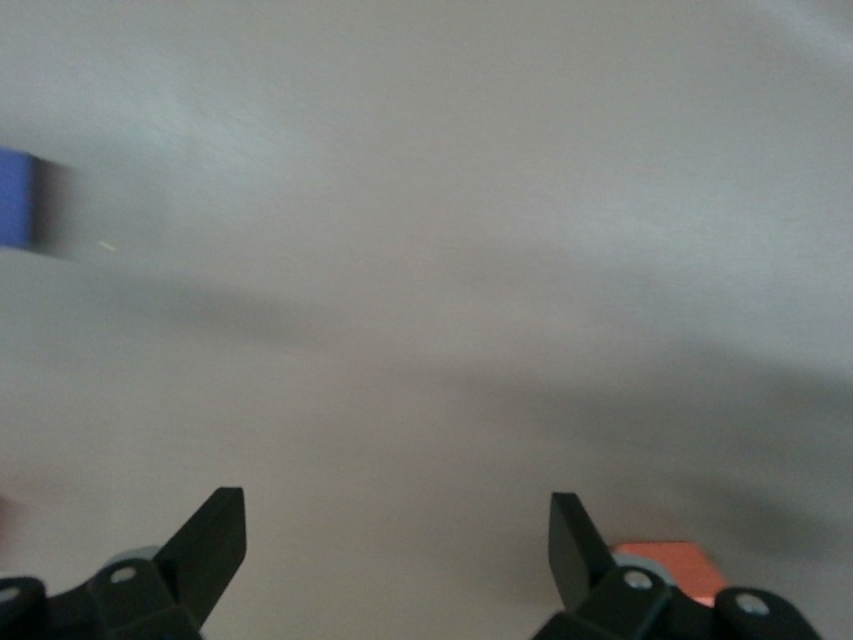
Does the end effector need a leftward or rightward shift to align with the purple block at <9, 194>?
Left

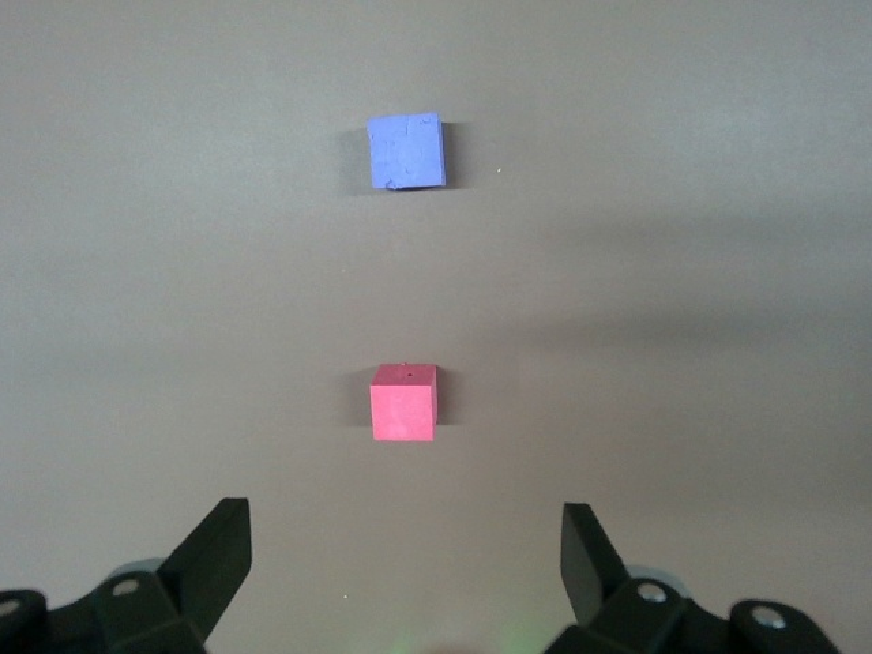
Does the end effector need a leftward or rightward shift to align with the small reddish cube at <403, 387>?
Left

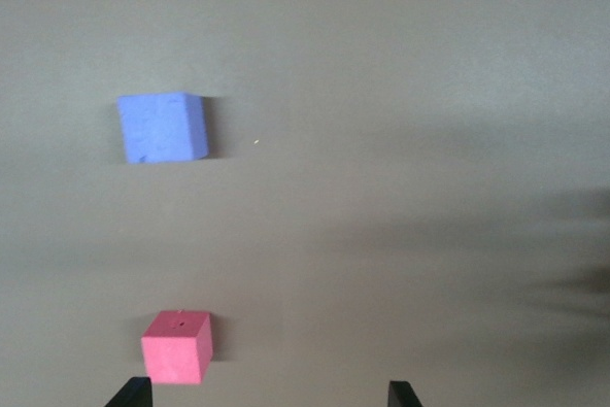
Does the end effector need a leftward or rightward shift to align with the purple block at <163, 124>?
Left

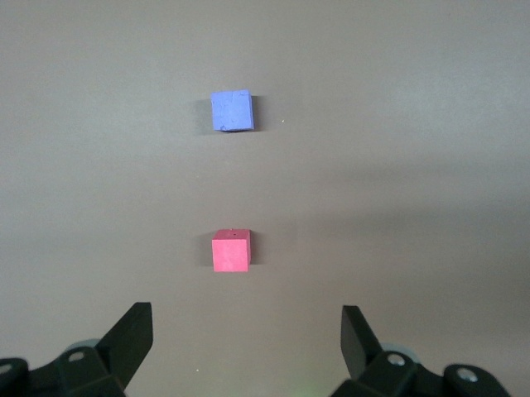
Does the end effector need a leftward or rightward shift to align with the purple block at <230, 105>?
Left

